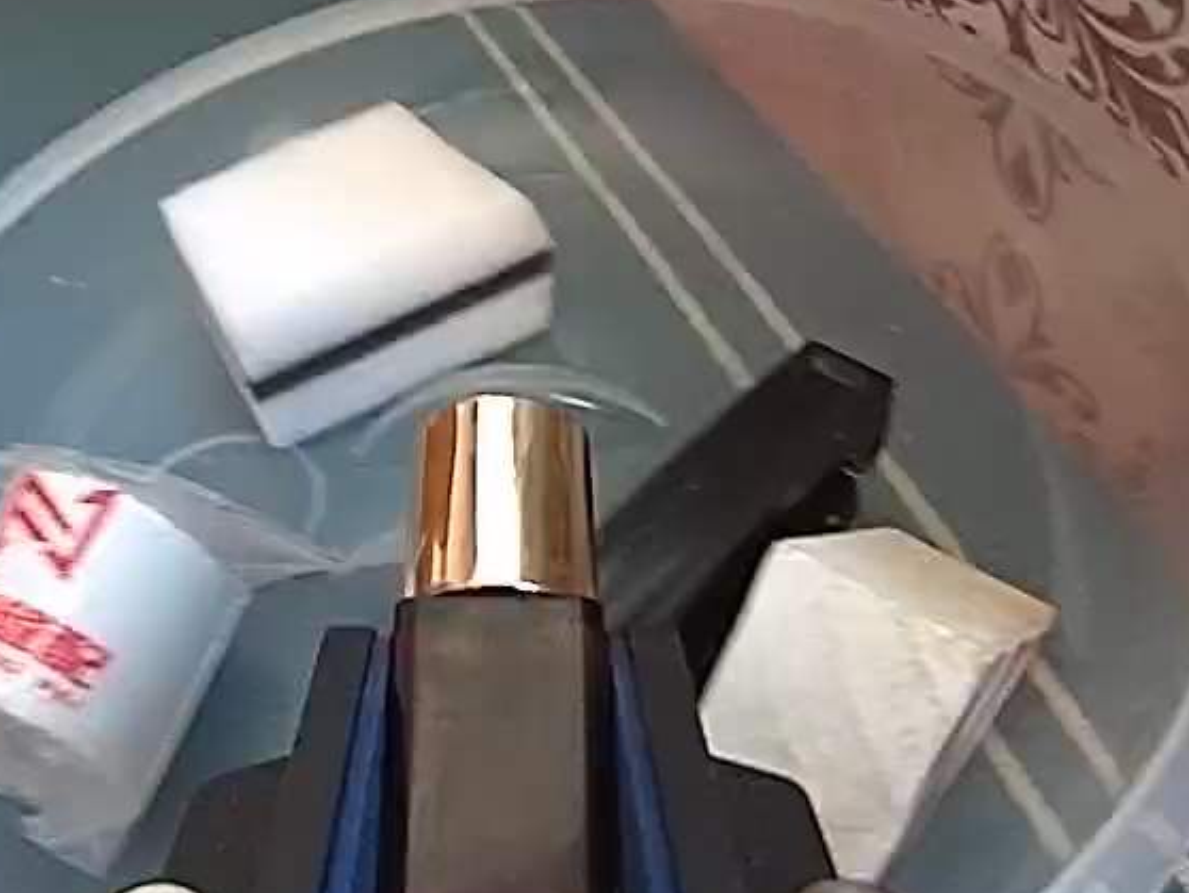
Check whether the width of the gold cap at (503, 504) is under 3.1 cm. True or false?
true
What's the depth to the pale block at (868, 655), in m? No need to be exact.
0.15
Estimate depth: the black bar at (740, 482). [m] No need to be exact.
0.17
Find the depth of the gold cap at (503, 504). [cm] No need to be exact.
13
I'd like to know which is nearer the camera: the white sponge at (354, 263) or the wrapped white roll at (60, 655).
wrapped white roll
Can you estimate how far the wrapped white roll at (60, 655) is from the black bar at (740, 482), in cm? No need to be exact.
9
